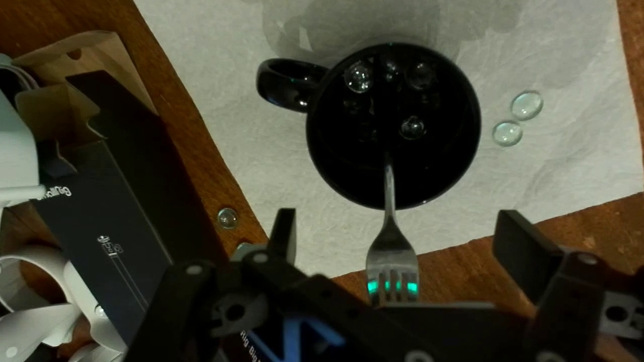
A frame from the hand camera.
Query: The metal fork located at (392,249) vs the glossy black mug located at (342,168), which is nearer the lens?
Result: The metal fork is nearer.
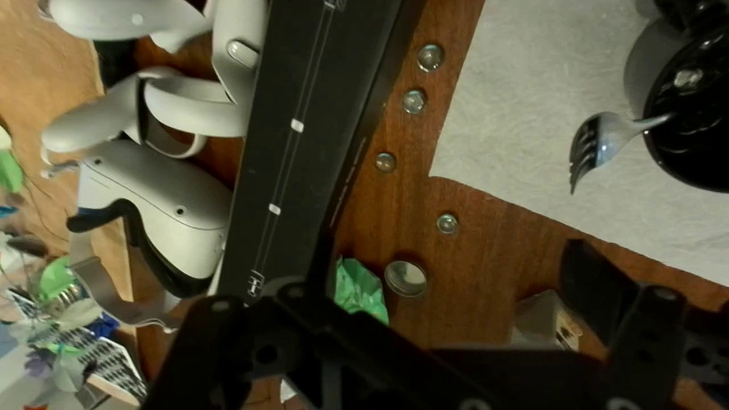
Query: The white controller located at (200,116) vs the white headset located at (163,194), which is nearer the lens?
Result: The white controller is nearer.
